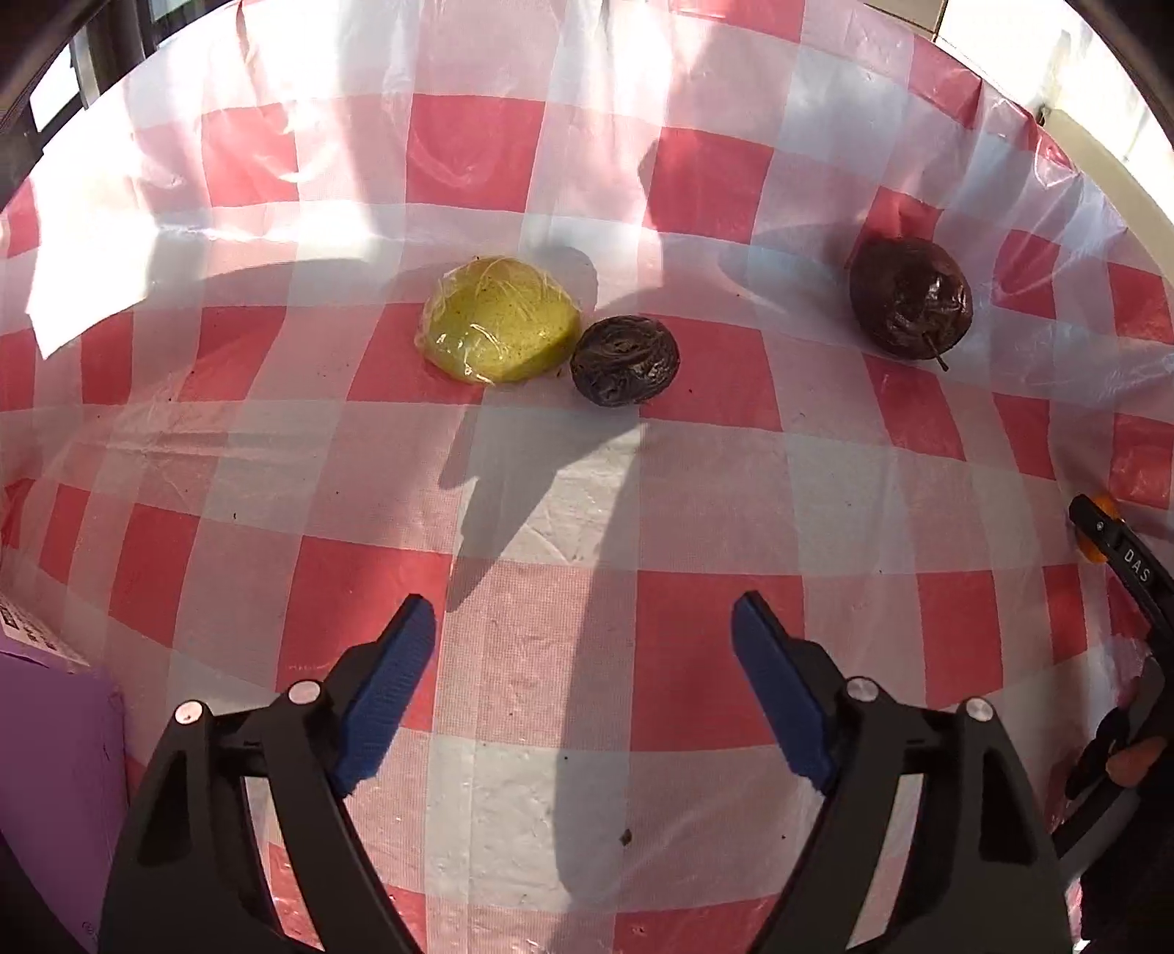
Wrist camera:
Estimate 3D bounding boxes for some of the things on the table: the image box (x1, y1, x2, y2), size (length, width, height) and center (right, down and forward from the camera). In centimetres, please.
1. yellow-green fruit: [416, 257, 580, 383], [5.6, 4.1, 2.9], [-3.2, -5.5, 15.8] cm

